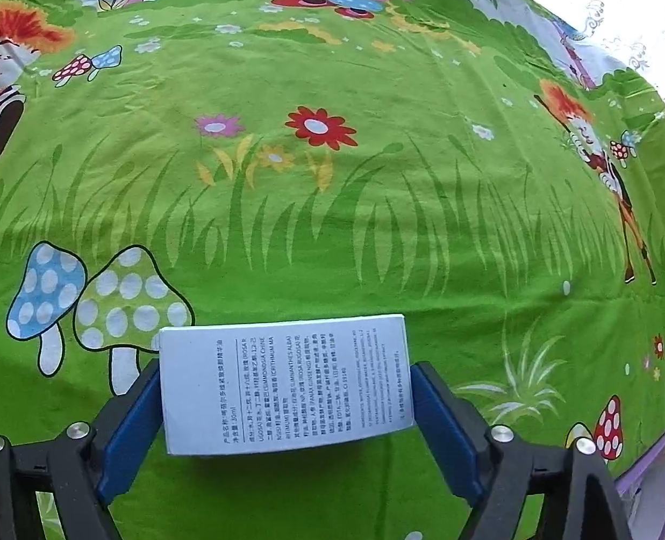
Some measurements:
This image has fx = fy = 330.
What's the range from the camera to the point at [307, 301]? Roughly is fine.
The point at [307, 301] sits about 14 cm away.
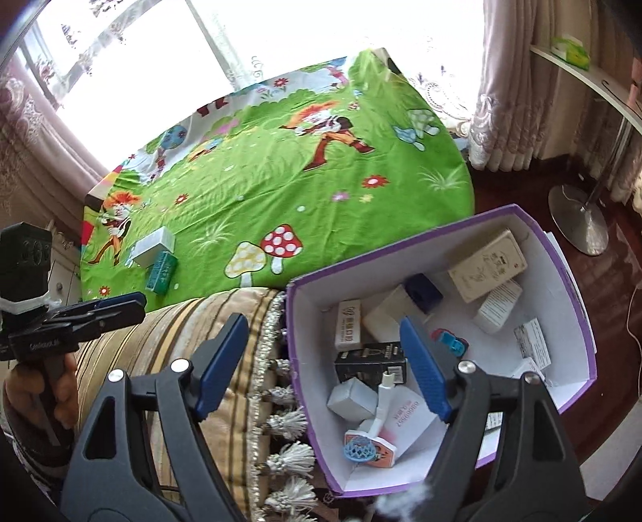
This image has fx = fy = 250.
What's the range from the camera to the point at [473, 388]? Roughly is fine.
The point at [473, 388] sits about 6 cm away.
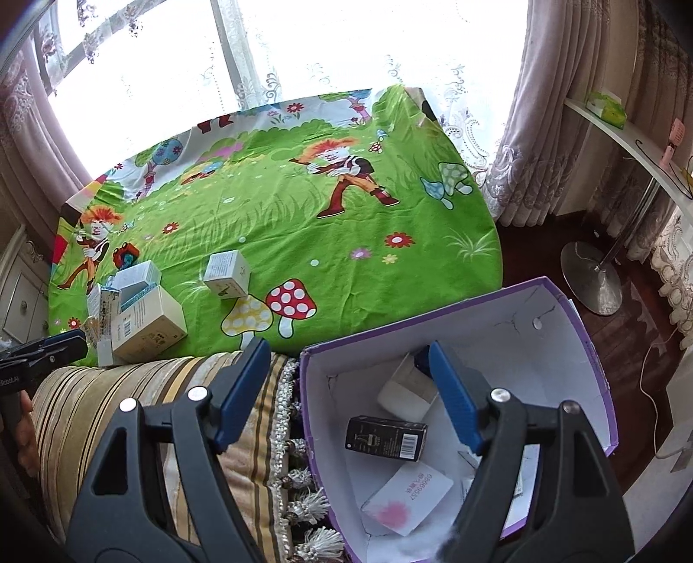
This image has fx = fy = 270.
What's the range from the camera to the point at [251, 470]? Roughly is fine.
The point at [251, 470] sits about 13 cm away.
